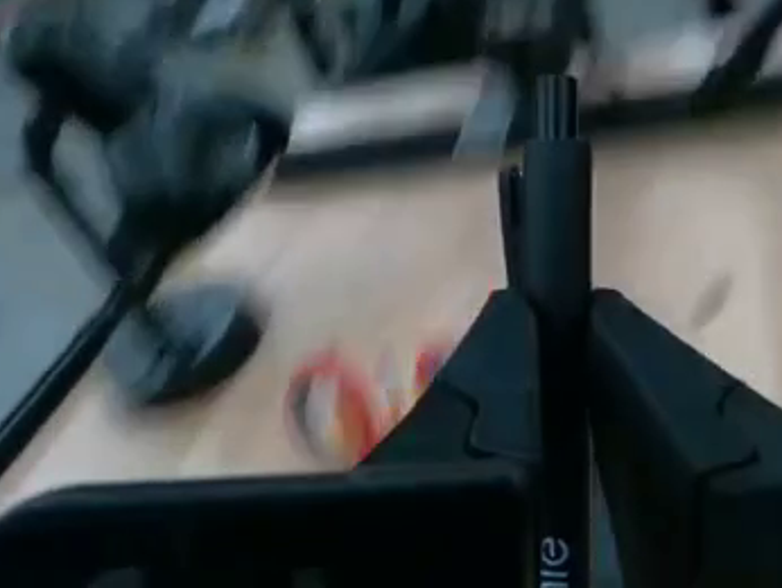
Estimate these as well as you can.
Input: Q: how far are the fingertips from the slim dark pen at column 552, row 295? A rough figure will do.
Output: The gap is 1 cm.
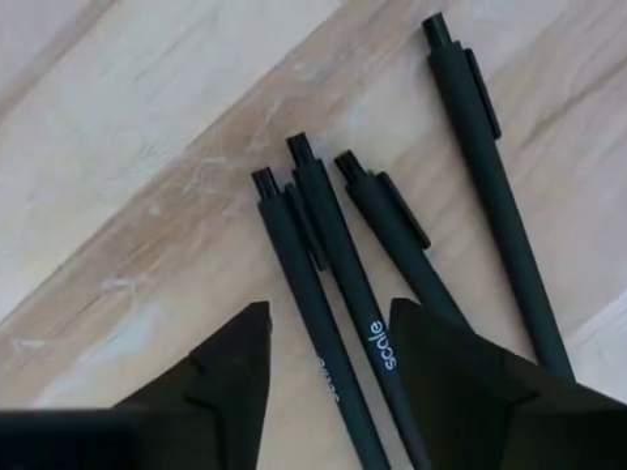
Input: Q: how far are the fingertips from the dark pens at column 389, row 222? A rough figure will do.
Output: The gap is 4 cm.
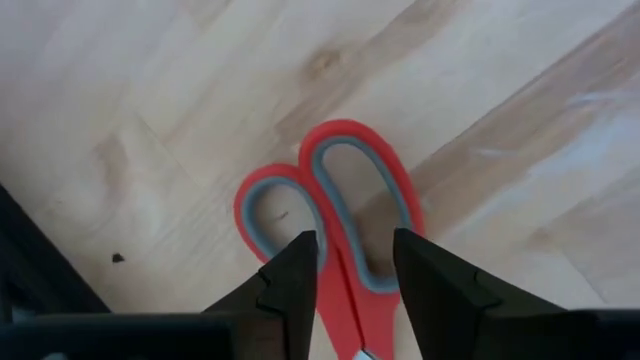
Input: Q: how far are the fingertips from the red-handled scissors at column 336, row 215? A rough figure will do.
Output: The gap is 2 cm.
